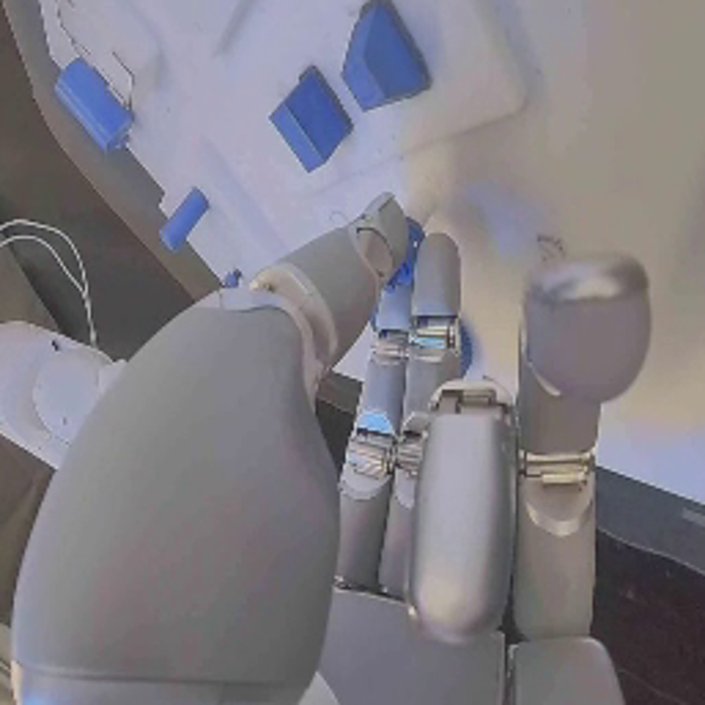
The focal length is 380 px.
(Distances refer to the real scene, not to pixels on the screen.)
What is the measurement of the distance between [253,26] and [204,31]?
1.01 inches

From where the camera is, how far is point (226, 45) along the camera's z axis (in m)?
0.132

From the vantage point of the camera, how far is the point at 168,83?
181 millimetres

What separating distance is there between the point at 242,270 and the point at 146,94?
0.447 feet

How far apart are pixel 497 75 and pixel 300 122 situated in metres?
0.061

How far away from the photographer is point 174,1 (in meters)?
0.121

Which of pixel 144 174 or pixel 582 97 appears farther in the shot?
pixel 144 174

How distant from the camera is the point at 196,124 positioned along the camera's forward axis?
0.196 meters

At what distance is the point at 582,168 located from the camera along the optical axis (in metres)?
0.090

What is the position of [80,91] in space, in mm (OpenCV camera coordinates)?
(-200, -163, 207)

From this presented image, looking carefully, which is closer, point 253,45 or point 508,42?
point 508,42

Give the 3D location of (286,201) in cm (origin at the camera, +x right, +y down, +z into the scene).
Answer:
(-3.6, -6.9, 20.1)

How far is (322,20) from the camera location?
97 mm

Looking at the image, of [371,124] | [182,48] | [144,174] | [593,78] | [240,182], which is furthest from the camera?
[144,174]

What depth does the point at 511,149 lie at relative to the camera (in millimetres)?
101

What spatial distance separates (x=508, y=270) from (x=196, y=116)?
7.18 inches

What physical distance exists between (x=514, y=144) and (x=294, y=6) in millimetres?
76

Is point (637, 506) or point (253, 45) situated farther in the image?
point (637, 506)

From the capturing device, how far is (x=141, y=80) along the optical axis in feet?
0.547

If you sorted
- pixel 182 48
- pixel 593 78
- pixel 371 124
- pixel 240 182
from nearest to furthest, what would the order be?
pixel 593 78 < pixel 371 124 < pixel 182 48 < pixel 240 182

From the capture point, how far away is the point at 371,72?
0.083 m

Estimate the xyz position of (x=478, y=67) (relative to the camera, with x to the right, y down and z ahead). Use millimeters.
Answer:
(33, -57, 82)

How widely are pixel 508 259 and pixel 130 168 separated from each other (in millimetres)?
410
